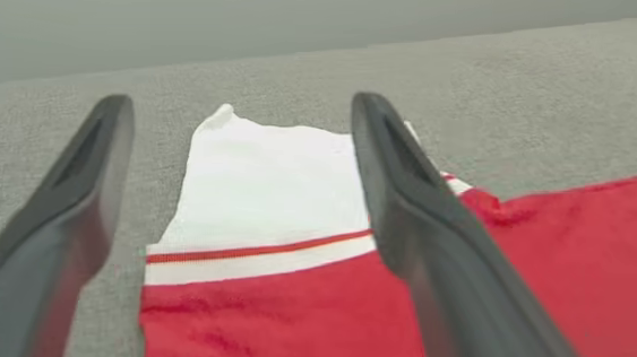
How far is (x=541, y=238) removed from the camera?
297 millimetres

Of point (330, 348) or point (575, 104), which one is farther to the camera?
point (575, 104)

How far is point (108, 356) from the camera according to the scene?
0.716ft

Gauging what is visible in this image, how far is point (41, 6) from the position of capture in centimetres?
54.1

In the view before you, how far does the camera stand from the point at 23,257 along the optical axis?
68 millimetres

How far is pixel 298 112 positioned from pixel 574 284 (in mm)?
174

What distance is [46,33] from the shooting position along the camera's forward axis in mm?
564

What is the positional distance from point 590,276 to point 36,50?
561mm

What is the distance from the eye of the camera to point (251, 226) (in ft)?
0.880

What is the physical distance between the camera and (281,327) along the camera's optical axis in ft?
0.780

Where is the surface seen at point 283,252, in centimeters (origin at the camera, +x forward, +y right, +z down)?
(26.2, -1.7, 3.3)

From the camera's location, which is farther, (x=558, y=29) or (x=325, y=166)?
(x=558, y=29)

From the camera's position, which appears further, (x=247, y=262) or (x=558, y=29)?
(x=558, y=29)

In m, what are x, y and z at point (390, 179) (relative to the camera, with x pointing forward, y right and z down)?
(0.088, 0.011, 0.000)

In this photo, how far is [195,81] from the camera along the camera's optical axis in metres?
0.384

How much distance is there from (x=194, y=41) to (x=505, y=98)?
0.370 meters

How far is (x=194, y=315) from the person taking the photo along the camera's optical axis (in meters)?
0.234

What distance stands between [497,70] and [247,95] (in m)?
0.201

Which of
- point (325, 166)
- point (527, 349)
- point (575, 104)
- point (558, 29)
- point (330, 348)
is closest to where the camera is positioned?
point (527, 349)

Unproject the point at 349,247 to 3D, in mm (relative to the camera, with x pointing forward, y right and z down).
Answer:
(272, 13, 31)

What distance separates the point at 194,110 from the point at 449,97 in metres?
0.177

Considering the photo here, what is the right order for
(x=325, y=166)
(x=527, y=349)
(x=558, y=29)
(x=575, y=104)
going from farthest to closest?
(x=558, y=29)
(x=575, y=104)
(x=325, y=166)
(x=527, y=349)

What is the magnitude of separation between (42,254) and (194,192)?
212 millimetres
